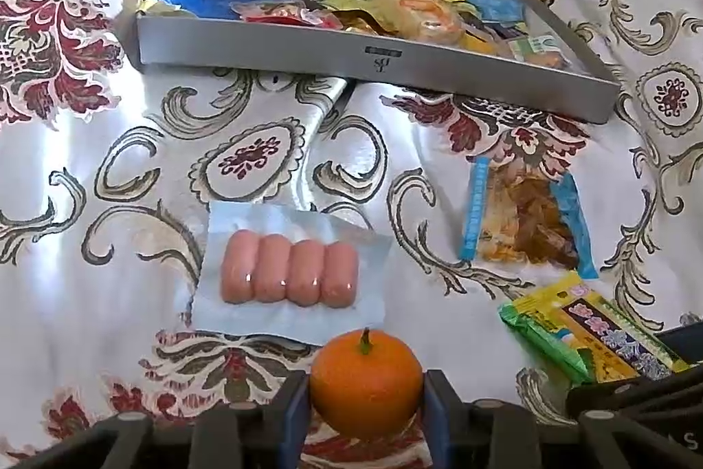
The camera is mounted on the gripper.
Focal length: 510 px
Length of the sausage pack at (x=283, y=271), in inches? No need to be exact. That's around 3 inches.
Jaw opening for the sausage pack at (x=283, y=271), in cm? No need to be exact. Roughly 6 centimetres.
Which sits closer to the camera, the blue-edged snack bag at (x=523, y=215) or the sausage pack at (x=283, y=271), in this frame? Closer: the sausage pack
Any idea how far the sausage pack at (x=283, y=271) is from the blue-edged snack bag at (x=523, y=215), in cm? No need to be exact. That's roughly 15 centimetres.
